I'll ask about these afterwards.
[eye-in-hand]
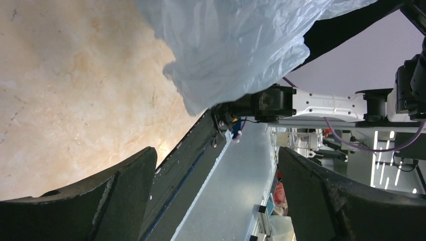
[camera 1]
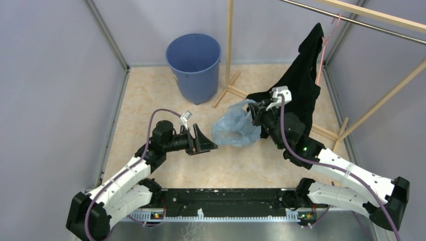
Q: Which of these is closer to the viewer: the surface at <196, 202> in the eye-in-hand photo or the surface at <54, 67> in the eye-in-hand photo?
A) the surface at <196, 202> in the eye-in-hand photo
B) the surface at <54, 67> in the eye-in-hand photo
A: B
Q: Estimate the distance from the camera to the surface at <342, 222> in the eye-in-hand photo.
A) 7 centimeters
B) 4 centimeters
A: A
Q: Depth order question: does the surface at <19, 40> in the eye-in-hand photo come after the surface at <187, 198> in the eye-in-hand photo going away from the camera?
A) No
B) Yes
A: A
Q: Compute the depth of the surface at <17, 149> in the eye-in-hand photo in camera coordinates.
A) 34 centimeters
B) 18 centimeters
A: B
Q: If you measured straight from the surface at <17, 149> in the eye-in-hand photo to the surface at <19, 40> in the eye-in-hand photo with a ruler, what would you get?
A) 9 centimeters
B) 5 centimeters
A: A
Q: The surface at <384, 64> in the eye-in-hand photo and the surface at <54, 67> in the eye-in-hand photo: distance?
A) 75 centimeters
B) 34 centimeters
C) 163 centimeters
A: A
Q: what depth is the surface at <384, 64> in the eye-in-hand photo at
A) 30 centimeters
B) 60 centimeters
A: B
